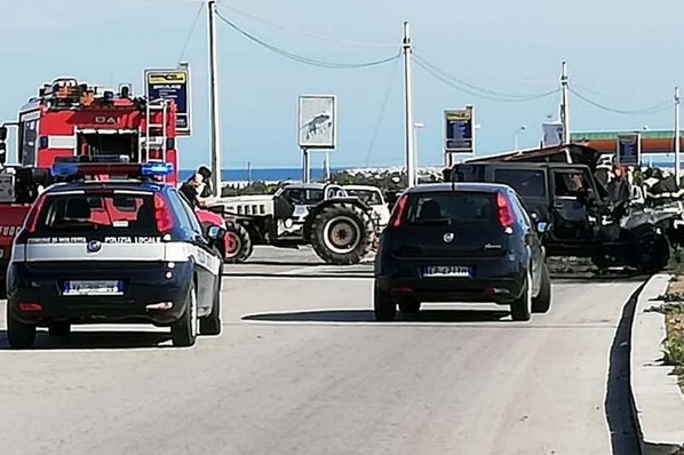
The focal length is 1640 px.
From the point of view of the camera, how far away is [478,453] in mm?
10126

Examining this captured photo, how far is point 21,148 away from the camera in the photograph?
2936cm

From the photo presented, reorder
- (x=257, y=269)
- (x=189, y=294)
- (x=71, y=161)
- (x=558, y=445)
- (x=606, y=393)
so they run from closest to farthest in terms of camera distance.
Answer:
(x=558, y=445) → (x=606, y=393) → (x=189, y=294) → (x=71, y=161) → (x=257, y=269)

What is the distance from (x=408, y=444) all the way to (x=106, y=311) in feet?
18.7

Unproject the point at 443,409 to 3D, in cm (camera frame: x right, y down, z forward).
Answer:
(74, 134, 1201)

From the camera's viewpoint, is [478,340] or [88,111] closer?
[478,340]

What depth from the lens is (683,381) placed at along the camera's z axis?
39.9ft

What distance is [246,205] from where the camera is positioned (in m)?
35.7

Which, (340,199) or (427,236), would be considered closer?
(427,236)

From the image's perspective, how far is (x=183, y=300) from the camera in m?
15.7

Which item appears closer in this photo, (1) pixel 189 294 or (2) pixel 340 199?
(1) pixel 189 294

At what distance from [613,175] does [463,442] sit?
76.8 feet

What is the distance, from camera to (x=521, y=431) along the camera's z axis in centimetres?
1099

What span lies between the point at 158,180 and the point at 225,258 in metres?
10.4

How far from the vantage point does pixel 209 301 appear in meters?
17.0

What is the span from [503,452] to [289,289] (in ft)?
49.7

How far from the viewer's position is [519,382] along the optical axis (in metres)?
13.6

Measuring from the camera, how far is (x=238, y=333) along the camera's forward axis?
17851mm

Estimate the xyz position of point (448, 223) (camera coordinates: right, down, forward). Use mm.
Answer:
(1227, -46, 18746)

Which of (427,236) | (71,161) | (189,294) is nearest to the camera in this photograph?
(189,294)

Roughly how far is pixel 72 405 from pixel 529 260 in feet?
25.8

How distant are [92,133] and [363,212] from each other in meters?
5.69

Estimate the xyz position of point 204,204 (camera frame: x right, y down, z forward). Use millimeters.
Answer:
(-2582, -439, 30693)
